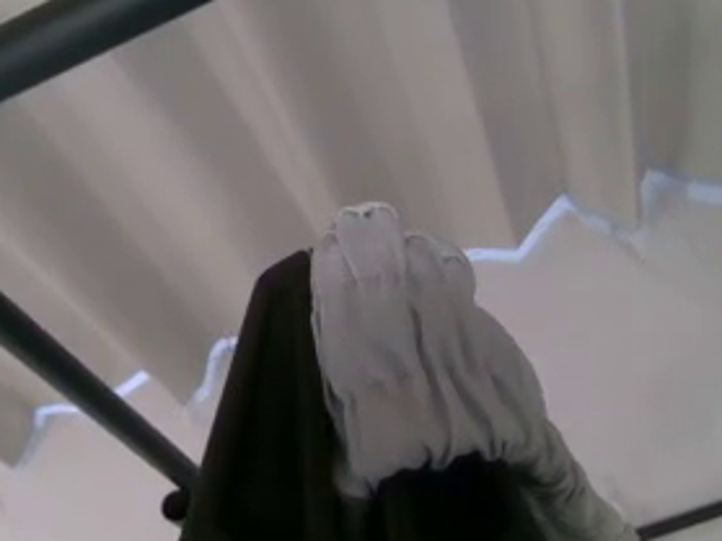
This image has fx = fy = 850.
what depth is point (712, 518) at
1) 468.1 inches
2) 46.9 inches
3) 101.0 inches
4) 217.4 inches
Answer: 2) 46.9 inches
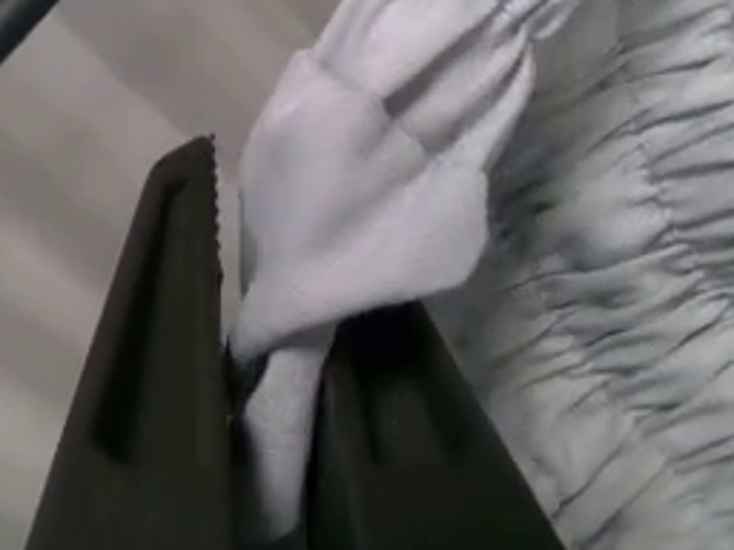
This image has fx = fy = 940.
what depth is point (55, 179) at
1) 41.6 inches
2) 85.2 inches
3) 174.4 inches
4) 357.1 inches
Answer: 1) 41.6 inches
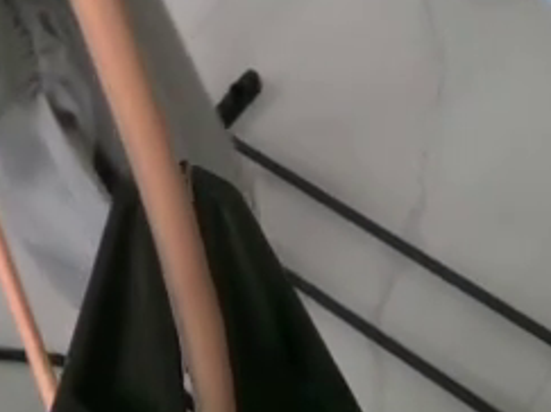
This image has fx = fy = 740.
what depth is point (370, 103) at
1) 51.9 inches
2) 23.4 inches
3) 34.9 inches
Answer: 1) 51.9 inches
